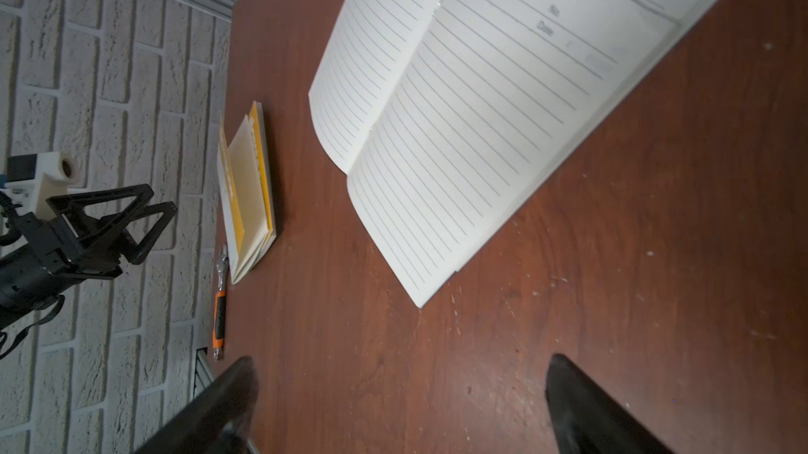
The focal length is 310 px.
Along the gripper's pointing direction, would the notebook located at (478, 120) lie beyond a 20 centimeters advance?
no
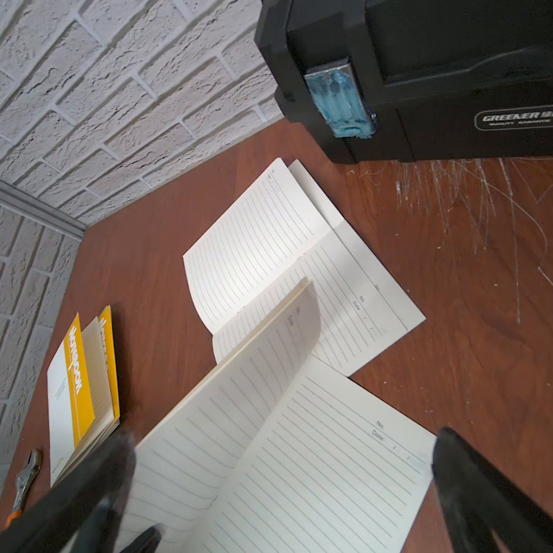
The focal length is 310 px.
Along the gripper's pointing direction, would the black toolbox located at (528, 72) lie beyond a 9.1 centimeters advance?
yes
